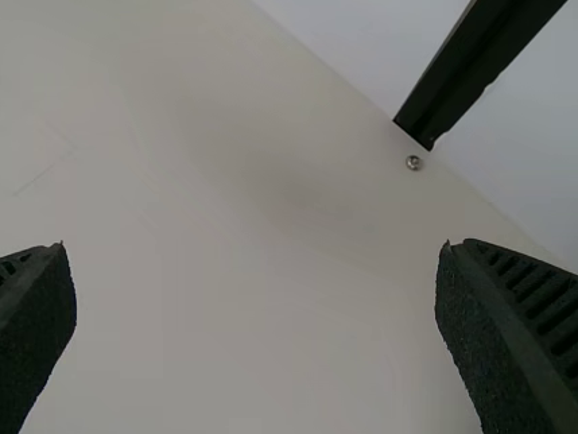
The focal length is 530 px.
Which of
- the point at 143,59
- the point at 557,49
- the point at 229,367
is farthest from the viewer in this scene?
the point at 143,59

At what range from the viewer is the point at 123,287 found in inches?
13.84

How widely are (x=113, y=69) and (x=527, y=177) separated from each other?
0.319 meters

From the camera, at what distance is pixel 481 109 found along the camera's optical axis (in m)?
0.366

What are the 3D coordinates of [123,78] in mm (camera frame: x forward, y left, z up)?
(406, 126, 105)

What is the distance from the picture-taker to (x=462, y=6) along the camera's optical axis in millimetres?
321

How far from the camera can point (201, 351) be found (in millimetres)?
346

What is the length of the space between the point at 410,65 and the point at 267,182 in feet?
0.439

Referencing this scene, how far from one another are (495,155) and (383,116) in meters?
0.096

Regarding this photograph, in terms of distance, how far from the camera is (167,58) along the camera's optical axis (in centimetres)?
41.9

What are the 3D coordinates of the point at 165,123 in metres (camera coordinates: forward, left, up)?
(0.398, 0.093, 0.070)

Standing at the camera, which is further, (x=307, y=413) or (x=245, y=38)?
(x=245, y=38)

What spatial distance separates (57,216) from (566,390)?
351mm

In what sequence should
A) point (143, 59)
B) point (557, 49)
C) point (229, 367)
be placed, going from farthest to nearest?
point (143, 59) → point (229, 367) → point (557, 49)

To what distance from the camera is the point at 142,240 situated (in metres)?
0.365

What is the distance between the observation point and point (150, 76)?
16.17 inches

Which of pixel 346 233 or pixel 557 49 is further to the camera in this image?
pixel 346 233

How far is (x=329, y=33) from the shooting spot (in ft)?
1.365

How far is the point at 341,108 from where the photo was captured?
0.430 meters

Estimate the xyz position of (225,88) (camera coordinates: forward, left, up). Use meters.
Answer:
(0.418, 0.050, 0.101)

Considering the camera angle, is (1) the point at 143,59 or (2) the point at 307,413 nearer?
(2) the point at 307,413

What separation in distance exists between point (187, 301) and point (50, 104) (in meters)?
0.178

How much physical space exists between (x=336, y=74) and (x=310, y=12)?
5.4 cm
